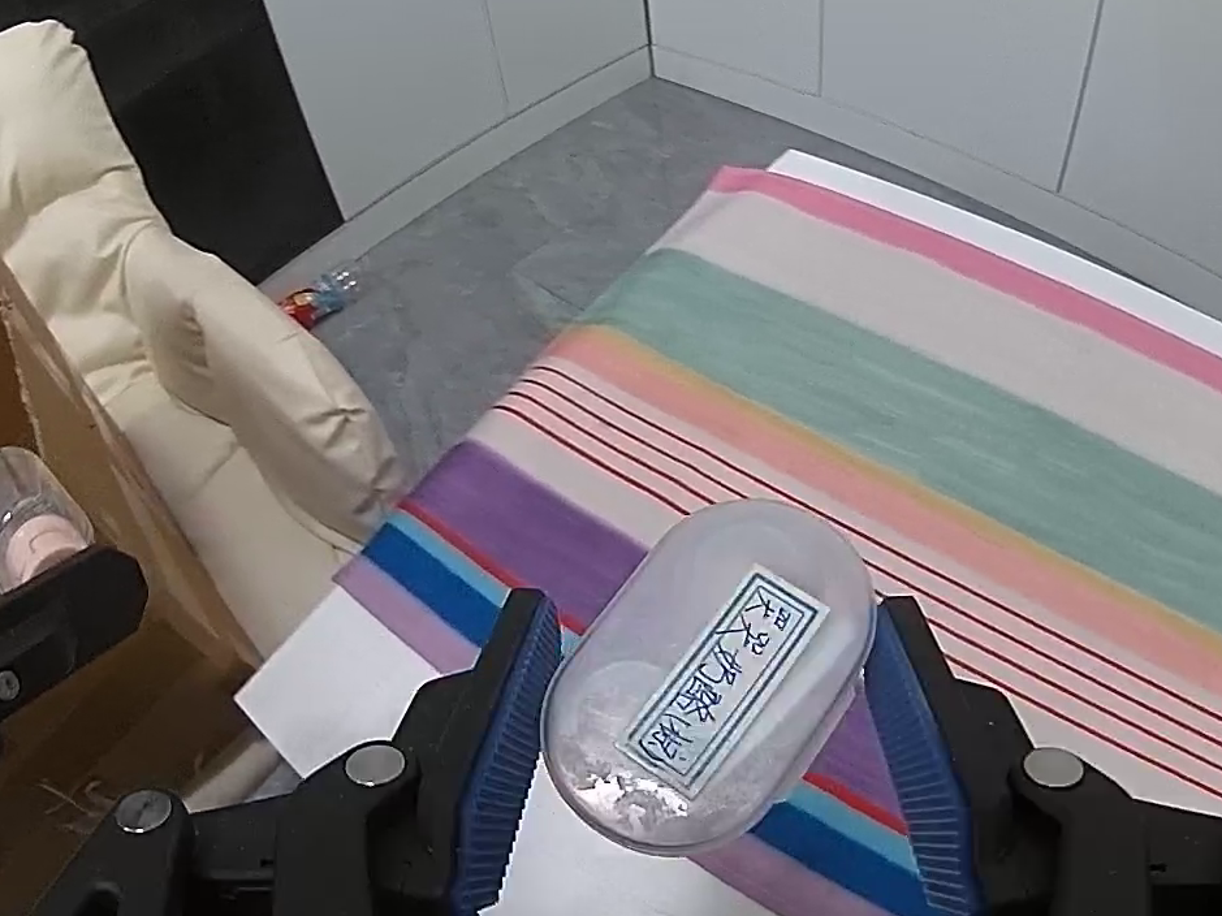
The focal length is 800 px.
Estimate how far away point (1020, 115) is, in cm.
111.7
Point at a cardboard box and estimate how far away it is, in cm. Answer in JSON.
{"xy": [117, 734], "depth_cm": 29.4}
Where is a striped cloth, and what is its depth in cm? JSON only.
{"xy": [1195, 575], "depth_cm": 35.4}
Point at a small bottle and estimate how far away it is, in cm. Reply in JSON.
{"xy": [24, 517], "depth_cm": 11.7}
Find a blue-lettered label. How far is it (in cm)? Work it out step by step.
Location: (717, 687)
Endpoints: (689, 651), (762, 708)
Size in pixels = √((762 − 689)² + (708 − 651)²) = 93 px
True size ≈ 1.3 cm
Distance from the camera = focal length × true size / size in pixels = 800 × 1.3 / 93 = 11.2 cm
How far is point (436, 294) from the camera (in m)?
1.21
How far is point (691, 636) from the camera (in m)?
0.11
